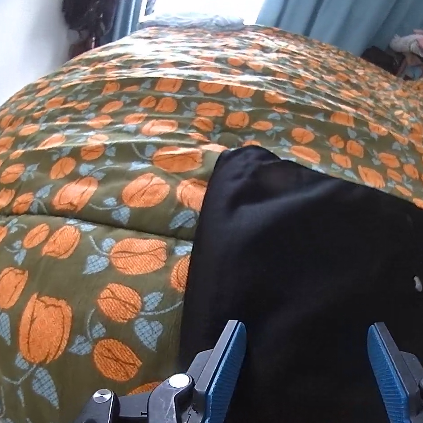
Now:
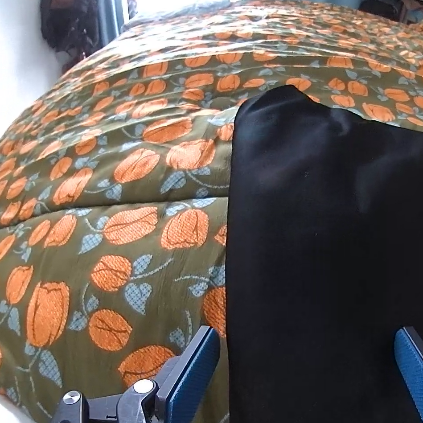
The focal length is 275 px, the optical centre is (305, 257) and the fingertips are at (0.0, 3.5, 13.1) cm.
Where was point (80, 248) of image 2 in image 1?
[84, 267]
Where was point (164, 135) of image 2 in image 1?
[174, 164]
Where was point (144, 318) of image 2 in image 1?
[155, 355]
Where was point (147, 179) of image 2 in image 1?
[156, 210]
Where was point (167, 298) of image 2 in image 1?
[177, 338]
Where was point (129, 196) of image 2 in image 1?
[137, 223]
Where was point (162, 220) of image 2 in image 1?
[171, 258]
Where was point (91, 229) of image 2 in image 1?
[96, 250]
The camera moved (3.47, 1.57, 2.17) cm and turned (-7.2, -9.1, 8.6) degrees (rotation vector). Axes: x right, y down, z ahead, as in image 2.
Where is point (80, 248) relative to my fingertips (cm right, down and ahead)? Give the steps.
Match in image 1: (84, 267)
Lens distortion: too large to triangulate
Estimated depth ≈ 15.2 cm
Right of the camera ≈ -16.5 cm
Down from the camera ≈ -0.7 cm
Offset = (right, down, depth) − fingertips = (-16.5, -0.7, 15.2) − (0.0, 3.5, 13.1) = (-16.5, -4.2, 2.1) cm
Between the fingers? no
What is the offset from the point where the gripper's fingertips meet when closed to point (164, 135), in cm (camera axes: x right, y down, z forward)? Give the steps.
Match in image 1: (174, 164)
Lens distortion: too large to triangulate
Estimated depth ≈ 23.7 cm
Right of the camera ≈ -14.5 cm
Down from the camera ≈ -12.5 cm
Offset = (right, down, depth) − fingertips = (-14.5, -12.5, 23.7) − (0.0, 3.5, 13.1) = (-14.5, -16.0, 10.6) cm
Between the fingers? no
